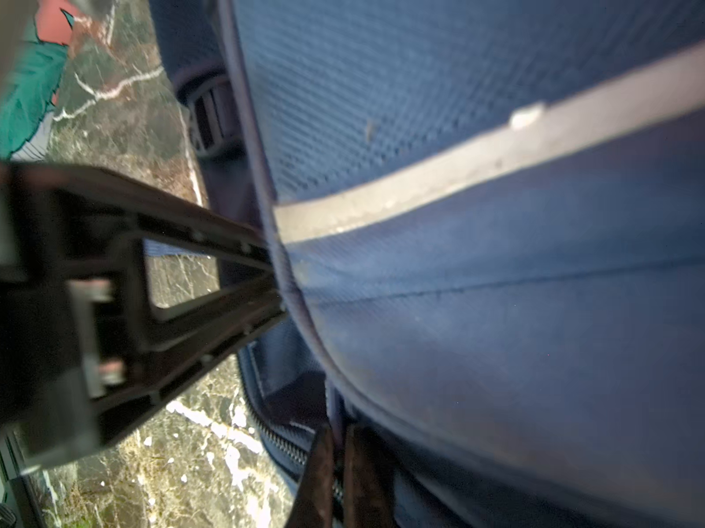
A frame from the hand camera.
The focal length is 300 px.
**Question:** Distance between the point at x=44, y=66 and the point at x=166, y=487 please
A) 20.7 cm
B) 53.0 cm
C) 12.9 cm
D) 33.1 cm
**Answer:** B

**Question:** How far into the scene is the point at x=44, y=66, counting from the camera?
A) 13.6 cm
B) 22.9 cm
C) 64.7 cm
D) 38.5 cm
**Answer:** D

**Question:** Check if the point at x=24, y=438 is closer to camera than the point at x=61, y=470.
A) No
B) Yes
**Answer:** B

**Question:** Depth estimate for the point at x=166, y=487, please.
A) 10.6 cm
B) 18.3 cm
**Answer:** B

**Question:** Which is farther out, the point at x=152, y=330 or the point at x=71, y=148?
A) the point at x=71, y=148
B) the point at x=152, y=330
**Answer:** A

